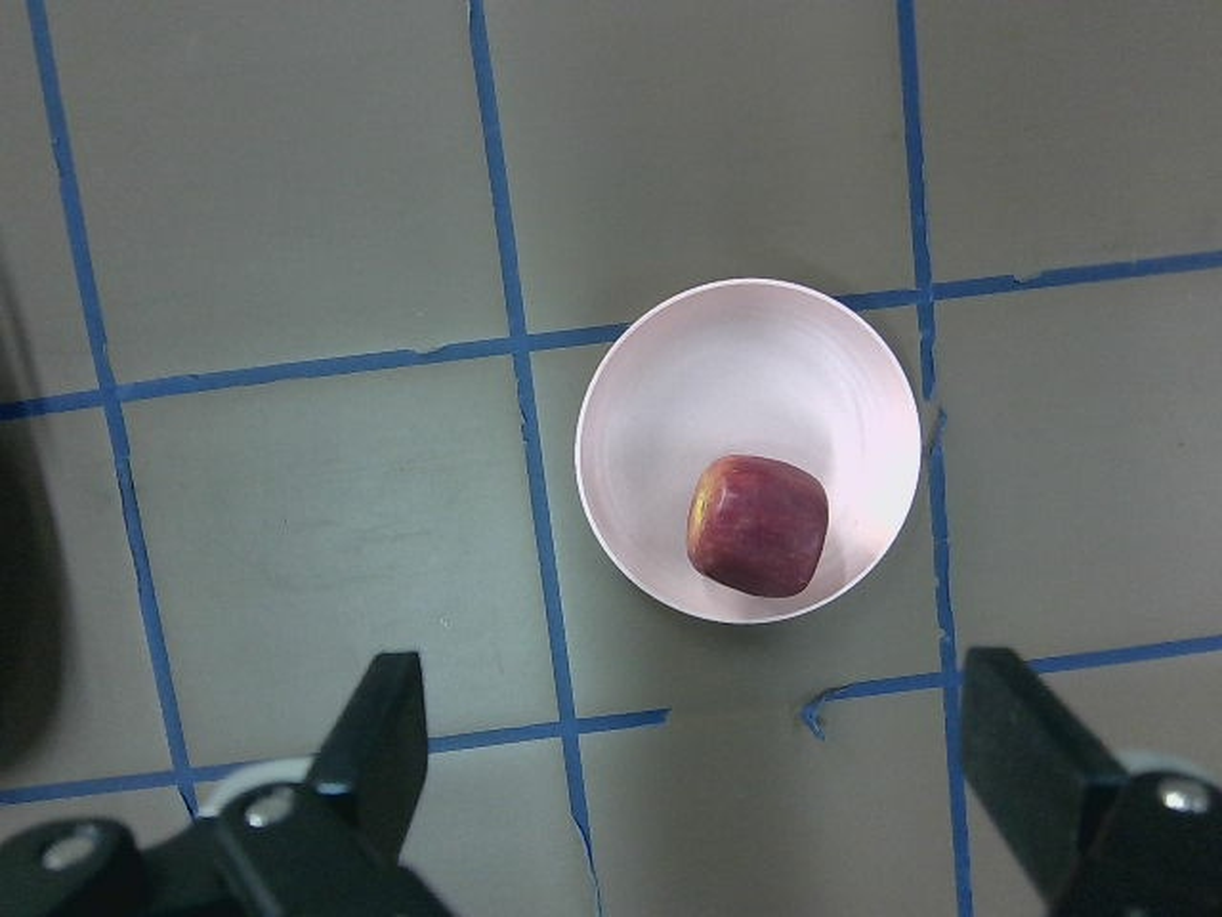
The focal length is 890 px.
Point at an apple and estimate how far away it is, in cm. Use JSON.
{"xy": [757, 516], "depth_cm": 45.6}
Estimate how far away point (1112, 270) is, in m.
0.522
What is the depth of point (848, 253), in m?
0.515
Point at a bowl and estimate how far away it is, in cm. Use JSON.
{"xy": [753, 367], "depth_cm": 51.6}
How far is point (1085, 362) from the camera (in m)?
0.529
